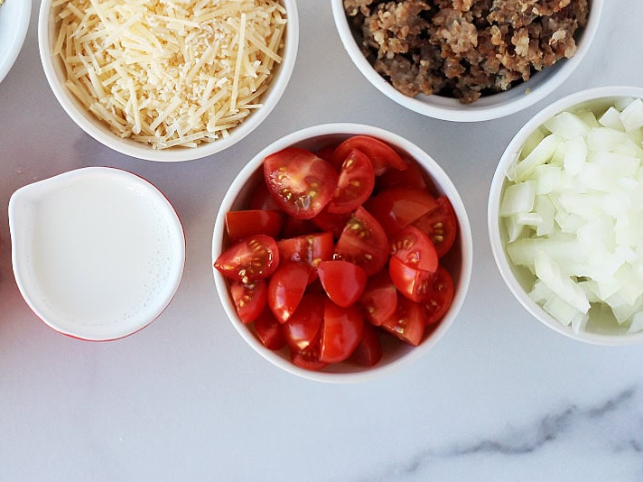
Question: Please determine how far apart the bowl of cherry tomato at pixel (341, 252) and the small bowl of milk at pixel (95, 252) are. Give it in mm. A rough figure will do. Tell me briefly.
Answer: 84mm

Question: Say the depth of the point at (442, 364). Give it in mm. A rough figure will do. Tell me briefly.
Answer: Estimated at 453mm.

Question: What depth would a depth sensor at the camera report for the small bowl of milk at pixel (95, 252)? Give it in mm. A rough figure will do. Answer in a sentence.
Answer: I'd estimate 433mm.

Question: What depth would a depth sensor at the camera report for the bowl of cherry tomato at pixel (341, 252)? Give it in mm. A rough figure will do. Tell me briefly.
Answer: 406mm from the camera.

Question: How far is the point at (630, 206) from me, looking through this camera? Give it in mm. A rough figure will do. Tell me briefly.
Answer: 400mm.

